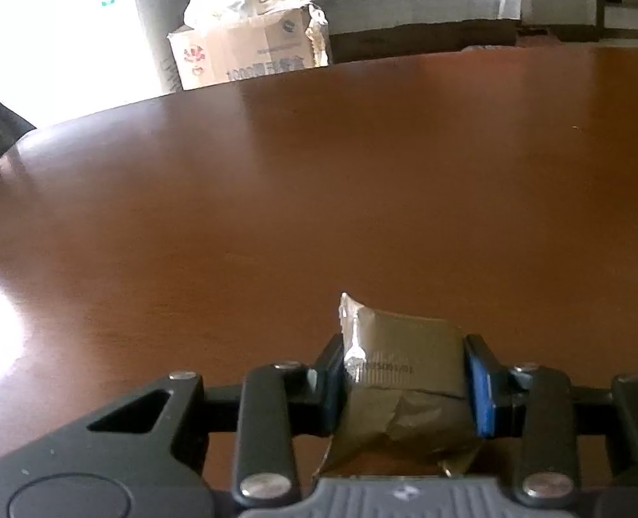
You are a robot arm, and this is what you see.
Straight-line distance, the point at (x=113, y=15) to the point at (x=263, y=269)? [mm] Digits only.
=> 1764
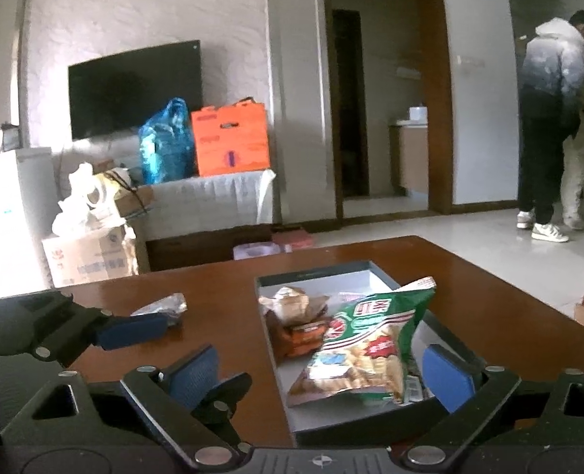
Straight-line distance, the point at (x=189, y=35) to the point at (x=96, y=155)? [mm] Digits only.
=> 1042
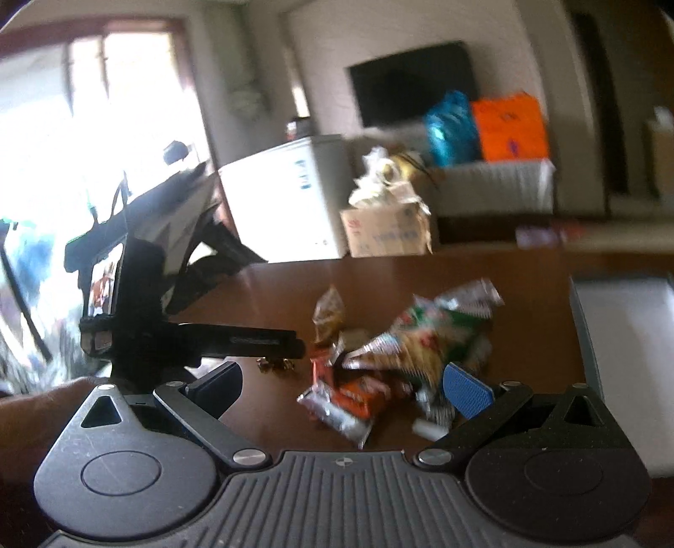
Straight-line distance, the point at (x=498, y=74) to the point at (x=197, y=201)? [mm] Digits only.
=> 2161
